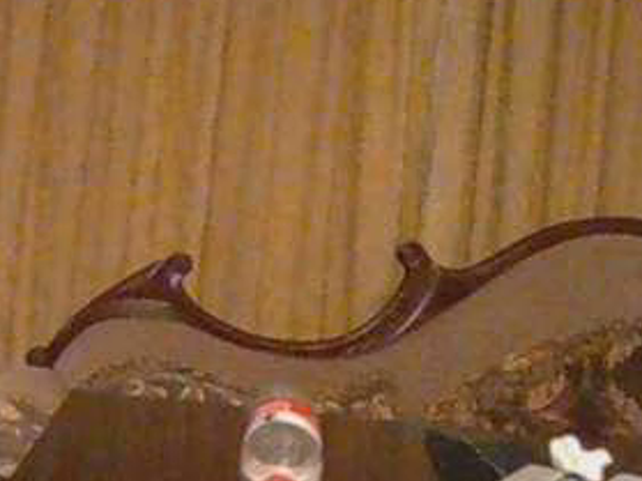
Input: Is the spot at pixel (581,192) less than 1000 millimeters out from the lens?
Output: Nope.
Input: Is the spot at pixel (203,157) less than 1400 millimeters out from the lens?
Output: Nope.
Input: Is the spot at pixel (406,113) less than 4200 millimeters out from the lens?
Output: Yep.
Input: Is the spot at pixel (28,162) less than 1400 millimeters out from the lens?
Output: Nope.
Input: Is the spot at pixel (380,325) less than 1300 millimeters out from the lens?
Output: Nope.
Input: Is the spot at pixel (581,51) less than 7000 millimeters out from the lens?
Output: Yep.
